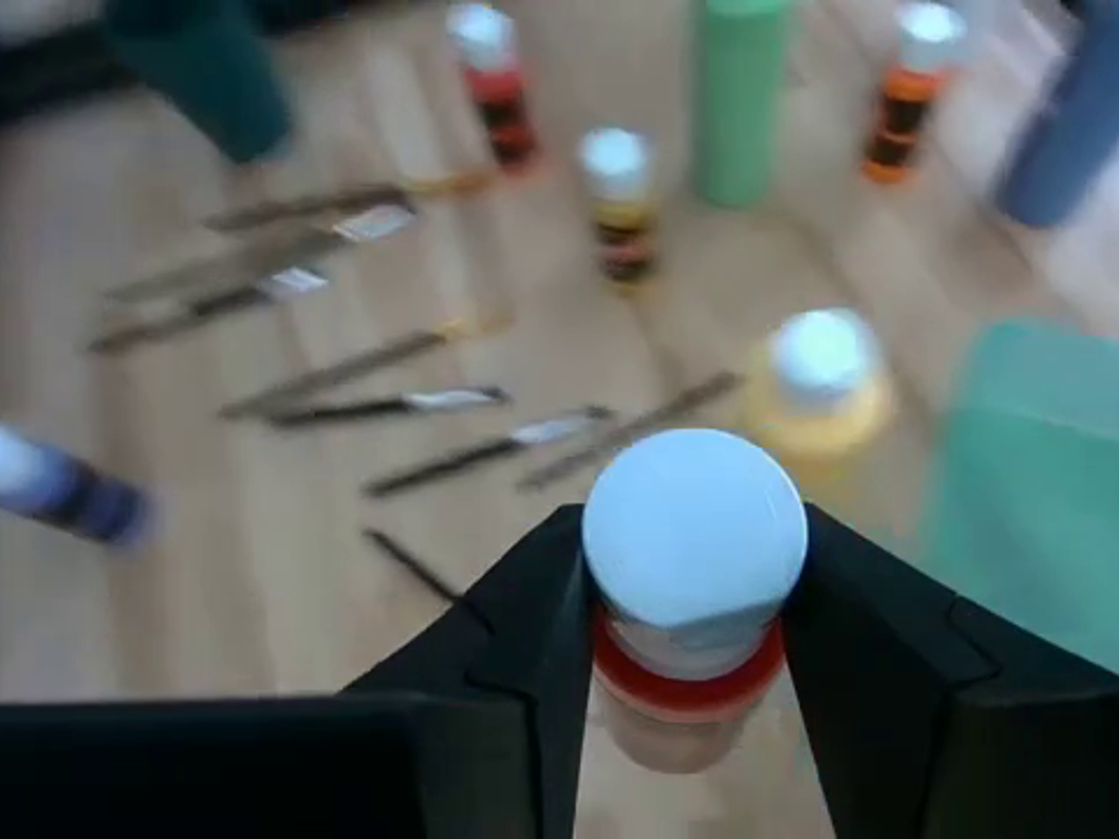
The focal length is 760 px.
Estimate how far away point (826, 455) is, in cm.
25.0
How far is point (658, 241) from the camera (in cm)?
45.0
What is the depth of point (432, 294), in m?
0.45
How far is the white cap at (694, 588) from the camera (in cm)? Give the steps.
Real size ≈ 3.1 cm
Endpoints: (694, 429), (694, 677)
Size in the image = 677 − 429 = 248 px
Depth = focal length × real size / size in the image = 760 × 3.1 / 248 = 9.5 cm
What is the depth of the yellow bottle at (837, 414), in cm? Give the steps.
Real size ≈ 4.8 cm
Endpoints: (747, 394), (886, 425)
Size in the image = √((886 − 747)² + (425 − 394)²) = 142 px
Depth = focal length × real size / size in the image = 760 × 4.8 / 142 = 25.7 cm
